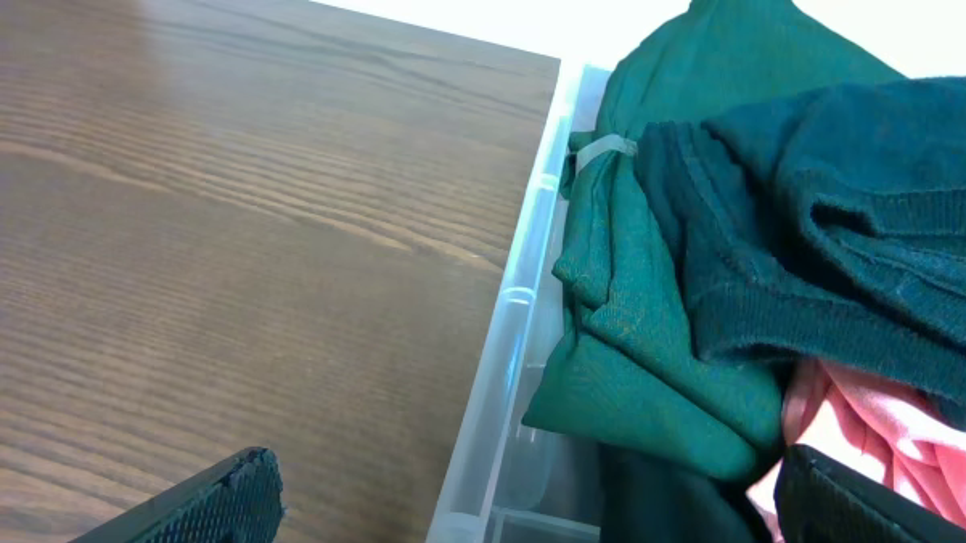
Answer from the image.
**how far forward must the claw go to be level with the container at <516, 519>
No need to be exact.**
Approx. 9 cm

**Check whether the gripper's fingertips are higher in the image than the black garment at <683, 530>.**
Yes

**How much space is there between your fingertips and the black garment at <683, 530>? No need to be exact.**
Approx. 9 cm

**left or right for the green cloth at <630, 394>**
Right

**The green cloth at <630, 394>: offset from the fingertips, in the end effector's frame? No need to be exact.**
Right: 3 cm; down: 2 cm; forward: 5 cm

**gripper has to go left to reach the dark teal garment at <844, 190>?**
No

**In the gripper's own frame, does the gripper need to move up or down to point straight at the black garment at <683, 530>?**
Down

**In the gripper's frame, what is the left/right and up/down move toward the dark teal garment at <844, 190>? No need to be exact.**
Right: 8 cm; up: 4 cm

